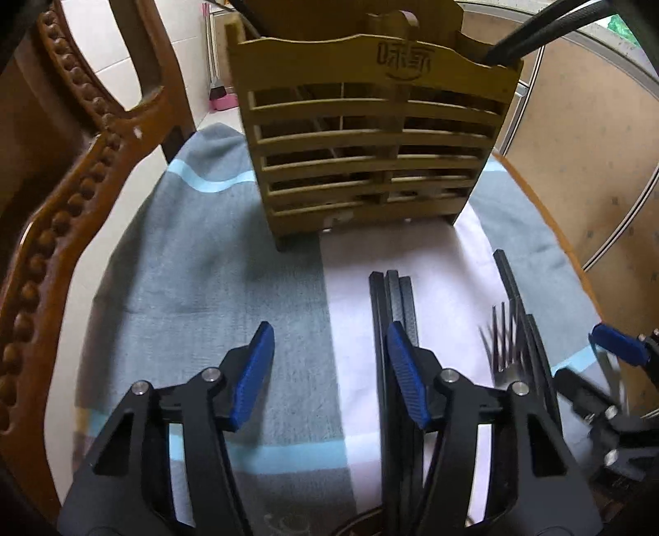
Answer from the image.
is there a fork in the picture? yes, there's a metal fork lying near the dark sticks.
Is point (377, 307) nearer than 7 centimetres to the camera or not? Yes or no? no
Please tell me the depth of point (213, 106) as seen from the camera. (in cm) 133.9 centimetres
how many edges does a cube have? twelve edges
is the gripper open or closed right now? it's open
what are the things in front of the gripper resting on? they're on a table covered with a grey, white and light blue cloth.
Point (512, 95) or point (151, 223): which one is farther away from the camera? point (151, 223)
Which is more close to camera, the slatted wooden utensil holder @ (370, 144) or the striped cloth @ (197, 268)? the slatted wooden utensil holder
